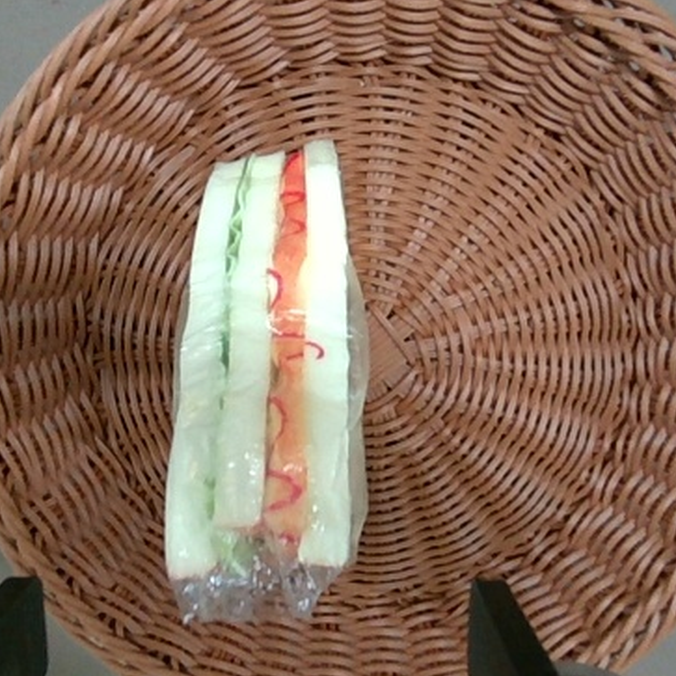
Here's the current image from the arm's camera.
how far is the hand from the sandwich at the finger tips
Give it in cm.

5.4

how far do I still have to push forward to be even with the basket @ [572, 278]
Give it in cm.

12.5

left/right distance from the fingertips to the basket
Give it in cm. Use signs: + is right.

11.1

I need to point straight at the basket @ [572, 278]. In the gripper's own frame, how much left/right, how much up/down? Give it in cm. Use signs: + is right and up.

(11.1, 6.4)

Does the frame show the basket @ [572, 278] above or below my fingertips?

above

